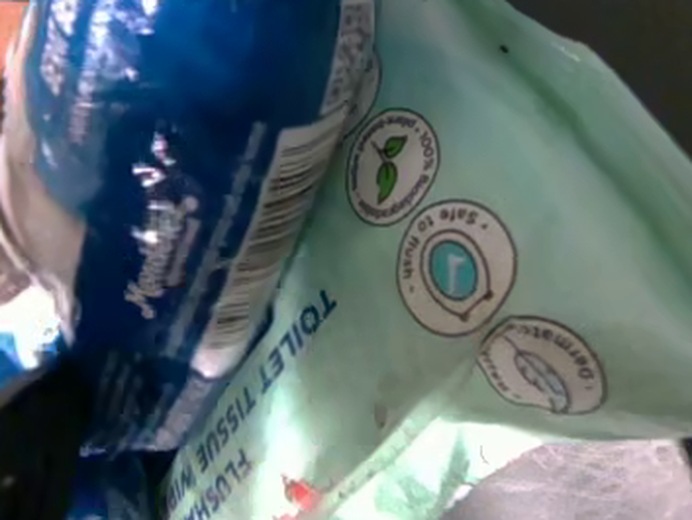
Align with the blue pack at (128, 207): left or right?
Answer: From what I can see, left.
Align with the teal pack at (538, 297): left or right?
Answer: From what I can see, right.
